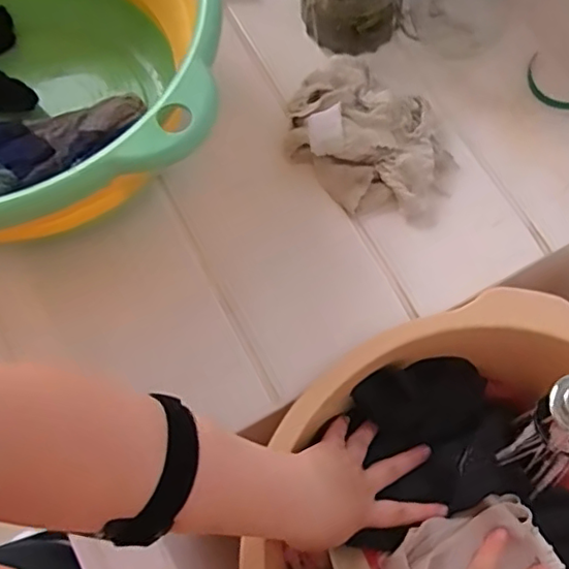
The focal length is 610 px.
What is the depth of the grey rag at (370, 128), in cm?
54.2
